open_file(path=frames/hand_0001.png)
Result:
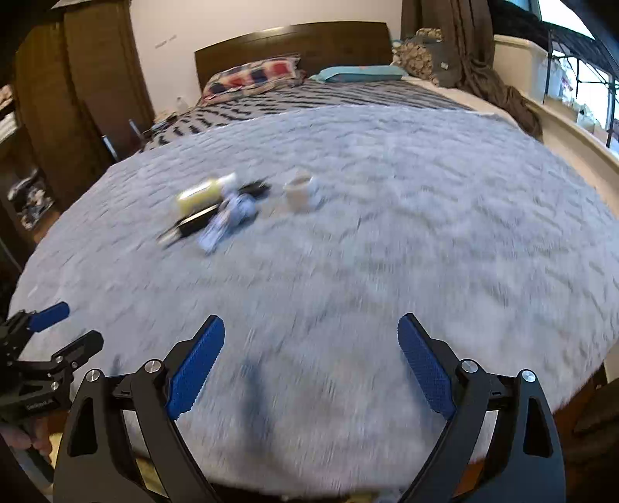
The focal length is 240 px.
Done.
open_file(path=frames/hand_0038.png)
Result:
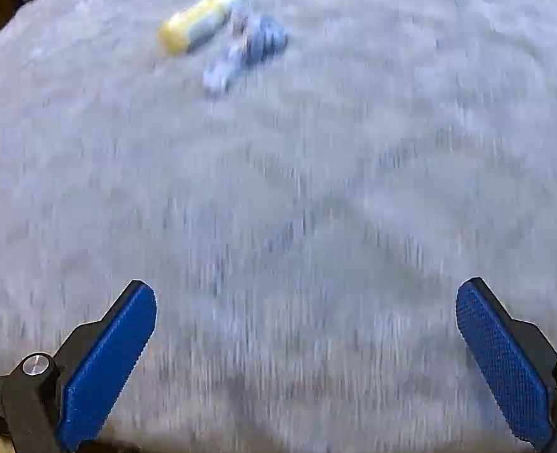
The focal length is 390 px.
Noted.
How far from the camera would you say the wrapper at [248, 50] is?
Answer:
~9.3 in
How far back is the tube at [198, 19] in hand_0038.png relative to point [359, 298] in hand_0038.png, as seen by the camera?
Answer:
~5.3 in
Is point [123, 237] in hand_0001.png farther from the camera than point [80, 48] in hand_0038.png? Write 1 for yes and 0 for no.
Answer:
0
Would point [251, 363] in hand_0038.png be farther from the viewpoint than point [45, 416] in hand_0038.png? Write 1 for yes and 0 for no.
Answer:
1
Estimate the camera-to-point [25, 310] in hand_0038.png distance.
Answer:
~7.5 in
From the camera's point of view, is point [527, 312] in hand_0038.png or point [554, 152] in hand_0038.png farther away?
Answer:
point [554, 152] in hand_0038.png
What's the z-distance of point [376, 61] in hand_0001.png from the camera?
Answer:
~50.0 in
